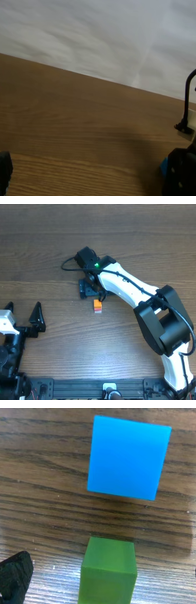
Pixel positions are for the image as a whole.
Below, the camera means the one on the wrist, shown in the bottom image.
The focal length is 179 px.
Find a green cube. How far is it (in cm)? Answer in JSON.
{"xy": [109, 568], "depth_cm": 8.0}
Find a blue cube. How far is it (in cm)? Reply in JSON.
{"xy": [129, 457], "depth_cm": 6.4}
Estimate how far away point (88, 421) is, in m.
0.082
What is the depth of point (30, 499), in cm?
9.6
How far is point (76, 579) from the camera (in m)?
0.114
